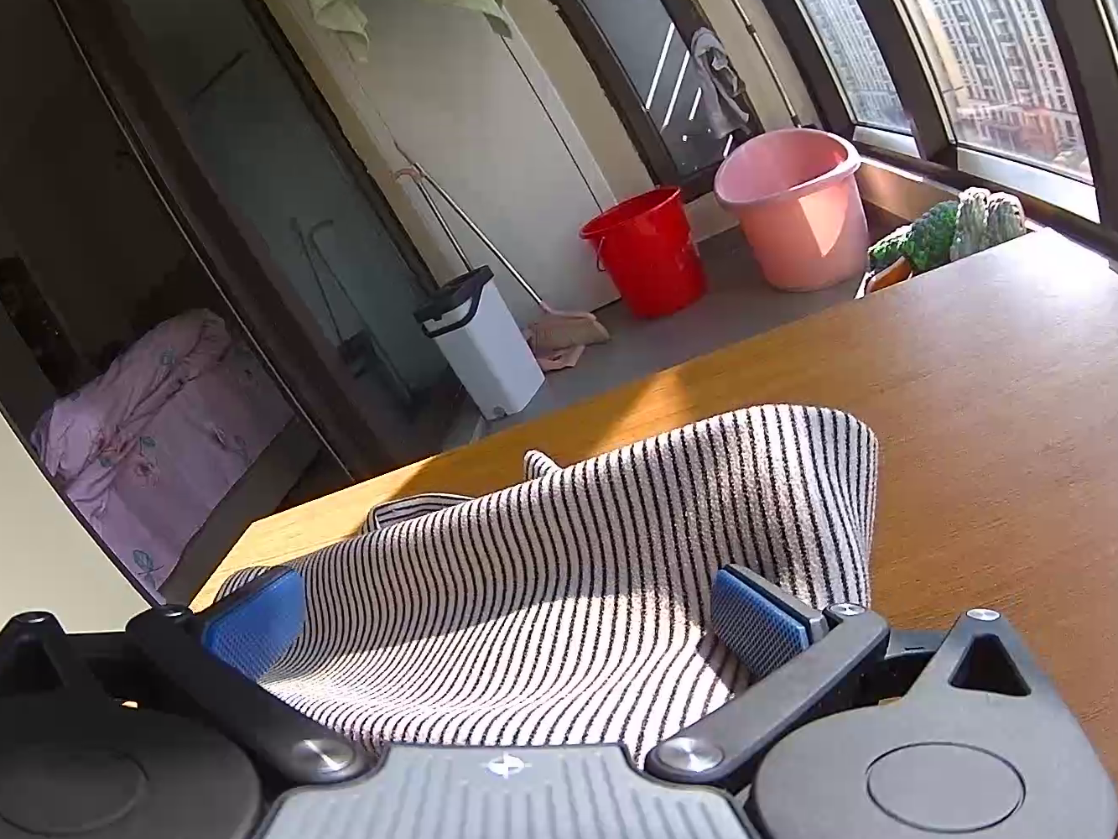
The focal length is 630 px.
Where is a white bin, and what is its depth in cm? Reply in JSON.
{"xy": [472, 325], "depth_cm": 168.0}
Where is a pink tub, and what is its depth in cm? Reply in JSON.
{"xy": [803, 220], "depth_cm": 135.8}
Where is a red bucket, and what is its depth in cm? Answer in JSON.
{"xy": [645, 247], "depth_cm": 172.9}
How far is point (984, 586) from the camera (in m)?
0.126
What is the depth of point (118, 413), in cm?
137.5
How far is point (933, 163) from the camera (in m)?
1.133
